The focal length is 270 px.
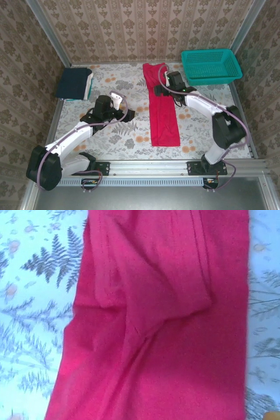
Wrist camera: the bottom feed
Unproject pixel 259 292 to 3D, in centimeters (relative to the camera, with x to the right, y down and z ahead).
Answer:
(11.0, -2.0, 24.9)

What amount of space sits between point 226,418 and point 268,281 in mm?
133

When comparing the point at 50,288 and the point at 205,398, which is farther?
the point at 50,288

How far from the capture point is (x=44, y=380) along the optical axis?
232 mm

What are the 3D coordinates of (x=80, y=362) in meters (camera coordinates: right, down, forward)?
(-0.051, 0.040, 0.222)

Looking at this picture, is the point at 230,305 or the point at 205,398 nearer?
the point at 205,398

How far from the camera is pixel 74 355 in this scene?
8.87 inches

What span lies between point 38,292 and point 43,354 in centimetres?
6.7

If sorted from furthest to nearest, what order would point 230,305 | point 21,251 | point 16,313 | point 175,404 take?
point 21,251, point 16,313, point 230,305, point 175,404

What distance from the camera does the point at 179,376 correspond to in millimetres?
210

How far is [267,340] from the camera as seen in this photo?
231 mm

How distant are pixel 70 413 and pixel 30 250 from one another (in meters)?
0.185

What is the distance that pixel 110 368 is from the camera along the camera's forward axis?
8.57 inches

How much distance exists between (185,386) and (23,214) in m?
0.271

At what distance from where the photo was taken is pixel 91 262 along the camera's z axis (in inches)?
10.56

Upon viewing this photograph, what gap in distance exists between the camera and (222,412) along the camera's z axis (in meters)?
0.203

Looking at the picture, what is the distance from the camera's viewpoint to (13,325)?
25.6 cm

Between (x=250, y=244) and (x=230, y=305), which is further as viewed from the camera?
(x=250, y=244)

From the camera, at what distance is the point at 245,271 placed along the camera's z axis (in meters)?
0.251

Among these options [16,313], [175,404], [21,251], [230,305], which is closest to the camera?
[175,404]

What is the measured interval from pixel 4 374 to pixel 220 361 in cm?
19.4

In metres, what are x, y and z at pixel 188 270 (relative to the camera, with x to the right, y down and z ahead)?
(0.043, -0.040, 0.243)

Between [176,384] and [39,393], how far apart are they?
0.120 meters
